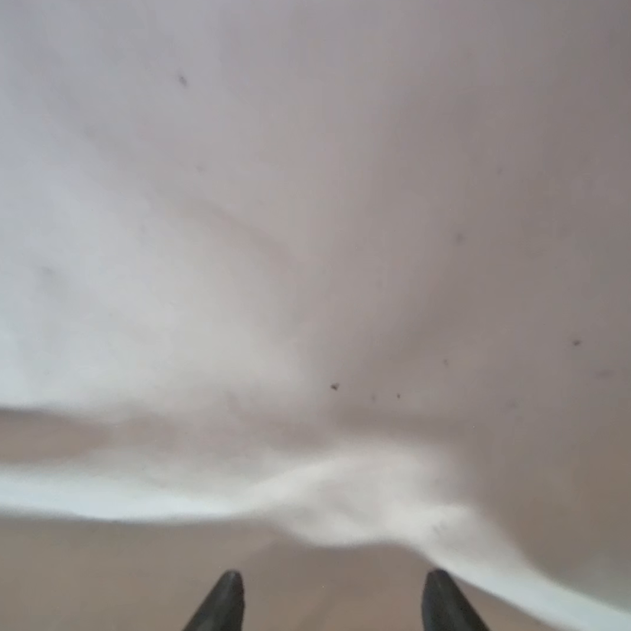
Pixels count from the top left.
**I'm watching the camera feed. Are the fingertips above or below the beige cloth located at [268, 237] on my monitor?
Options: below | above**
below

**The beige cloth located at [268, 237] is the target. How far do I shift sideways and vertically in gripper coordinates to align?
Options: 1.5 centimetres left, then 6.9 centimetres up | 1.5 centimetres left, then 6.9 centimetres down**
1.5 centimetres left, then 6.9 centimetres up

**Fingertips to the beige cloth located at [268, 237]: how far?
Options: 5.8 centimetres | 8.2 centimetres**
8.2 centimetres

